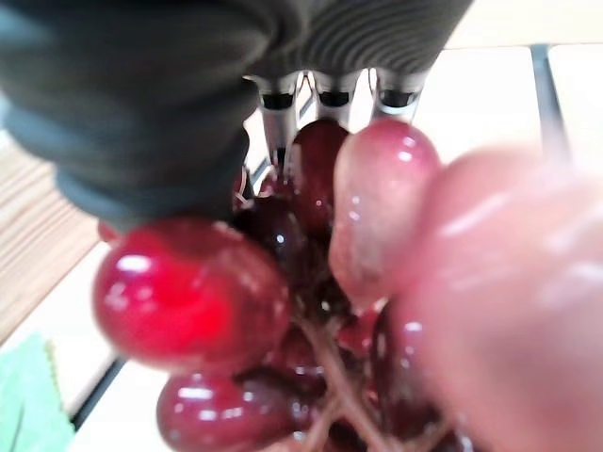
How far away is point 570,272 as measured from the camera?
61 millimetres

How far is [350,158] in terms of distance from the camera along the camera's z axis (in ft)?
0.26

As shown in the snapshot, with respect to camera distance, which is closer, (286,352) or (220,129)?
(220,129)

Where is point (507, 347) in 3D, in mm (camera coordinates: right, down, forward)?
(47, 23, 64)

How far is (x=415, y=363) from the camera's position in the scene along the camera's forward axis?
0.07 metres

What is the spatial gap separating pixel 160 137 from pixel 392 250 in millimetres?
57

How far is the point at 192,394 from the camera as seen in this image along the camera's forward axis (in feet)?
0.25

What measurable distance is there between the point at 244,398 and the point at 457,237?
0.210 feet

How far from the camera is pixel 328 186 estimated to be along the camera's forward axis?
0.293ft

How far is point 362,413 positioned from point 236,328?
0.04 metres

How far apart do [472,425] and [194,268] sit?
0.07m

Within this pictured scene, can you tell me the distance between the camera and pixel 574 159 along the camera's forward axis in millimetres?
150

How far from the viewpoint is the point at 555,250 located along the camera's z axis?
0.06 meters

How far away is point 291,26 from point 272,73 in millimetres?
19

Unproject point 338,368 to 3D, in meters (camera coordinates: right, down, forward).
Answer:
(0.013, 0.034, 0.078)

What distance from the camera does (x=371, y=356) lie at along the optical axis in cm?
7.7

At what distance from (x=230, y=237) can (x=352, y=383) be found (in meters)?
0.05

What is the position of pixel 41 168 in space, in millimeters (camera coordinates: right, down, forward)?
(-230, -68, 279)

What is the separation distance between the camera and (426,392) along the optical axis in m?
0.07
